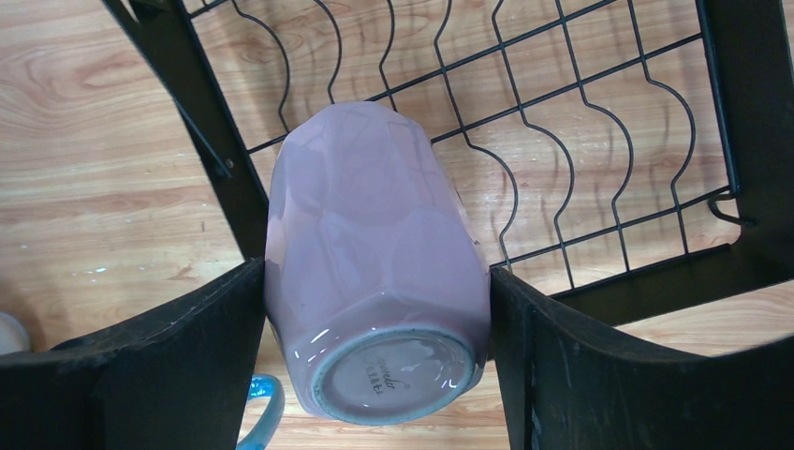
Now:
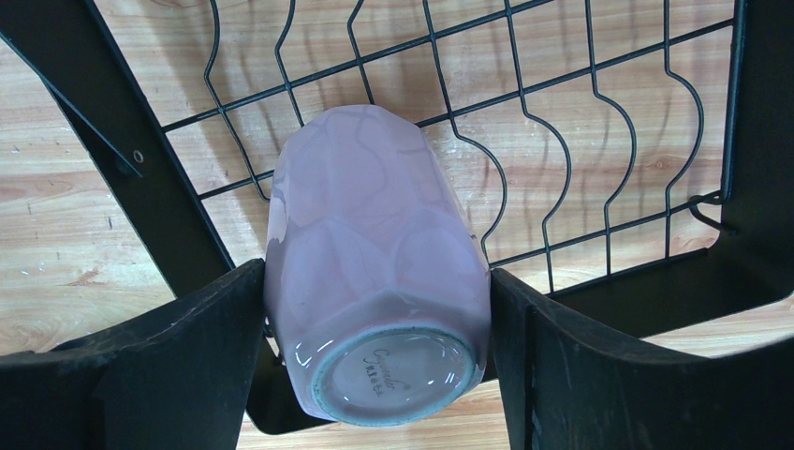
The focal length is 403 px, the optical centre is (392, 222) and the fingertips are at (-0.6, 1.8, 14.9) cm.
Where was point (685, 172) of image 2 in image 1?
[689, 167]
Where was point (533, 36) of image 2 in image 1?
[529, 59]
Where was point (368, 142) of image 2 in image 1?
[364, 135]
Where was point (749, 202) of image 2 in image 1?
[760, 193]
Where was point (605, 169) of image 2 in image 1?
[612, 169]
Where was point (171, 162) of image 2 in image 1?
[251, 174]
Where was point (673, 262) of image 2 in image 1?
[695, 257]
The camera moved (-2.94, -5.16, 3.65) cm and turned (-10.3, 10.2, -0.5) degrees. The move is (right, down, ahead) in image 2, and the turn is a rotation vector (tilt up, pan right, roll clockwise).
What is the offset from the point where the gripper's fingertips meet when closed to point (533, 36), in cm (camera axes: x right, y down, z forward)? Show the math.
In image 1: (529, 59)
Lens distortion: small
Corrected for the turn = (529, 59) rotated by (10.3, -10.2, 0.5) degrees = (463, -22)
Disparity in x = 463 − 533 = -70 px
Pixels from centre = 463 − 392 = 71 px
Depth = (focal length × move right − pixels from centre × move ahead) ÷ disparity = (403 × (-2.94) − 71 × 3.65) ÷ (-70) = (-1184.82 − 259.15) ÷ (-70) = -1443.97 ÷ (-70) = 20.6 cm
Right of the camera = (x − centre x) × depth ÷ focal length = (533 − 392) × 20.6 ÷ 403 = 7.2 cm
Down from the camera = (y − centre y) × depth ÷ focal length = (36 − 222) × 20.6 ÷ 403 = -9.5 cm
Offset = (right, down, depth) − fingertips = (7.2, -9.5, 20.6) − (-0.6, 1.8, 14.9) = (7.8, -11.3, 5.7) cm
Would the fingertips close on that exact spot? no
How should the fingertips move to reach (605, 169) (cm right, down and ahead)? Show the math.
In image 1: (612, 169)
Lens distortion: small
Corrected for the turn = (612, 169) rotated by (10.3, -10.2, 0.5) degrees = (533, 101)
Disparity in x = 533 − 605 = -72 px
Pixels from centre = 533 − 392 = 141 px
Depth = (focal length × move right − pixels from centre × move ahead) ÷ disparity = (403 × (-2.94) − 141 × 3.65) ÷ (-72) = (-1184.82 − 514.65) ÷ (-72) = -1699.47 ÷ (-72) = 23.6 cm
Right of the camera ≈ 12.6 cm
Down from the camera ≈ -3.2 cm
Offset = (right, down, depth) − fingertips = (12.6, -3.2, 23.6) − (-0.6, 1.8, 14.9) = (13.2, -5.0, 8.7) cm
Would the fingertips close on that exact spot? no
